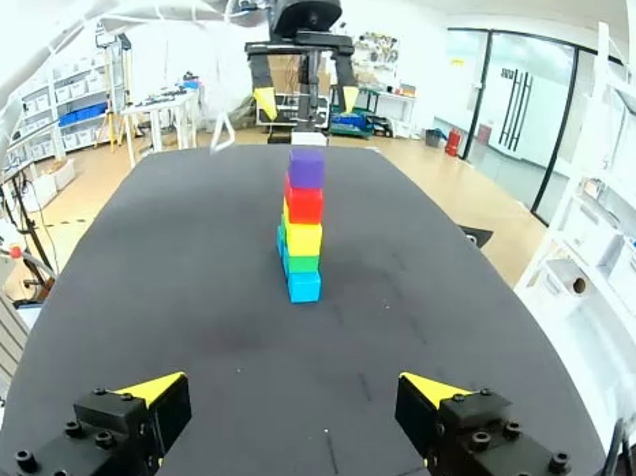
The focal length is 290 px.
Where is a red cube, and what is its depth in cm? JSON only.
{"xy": [305, 203], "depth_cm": 26.1}
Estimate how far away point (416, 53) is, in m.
3.272
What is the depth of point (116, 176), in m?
2.418
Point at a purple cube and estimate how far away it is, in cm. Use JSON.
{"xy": [305, 162], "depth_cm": 24.3}
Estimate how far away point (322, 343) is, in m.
0.278
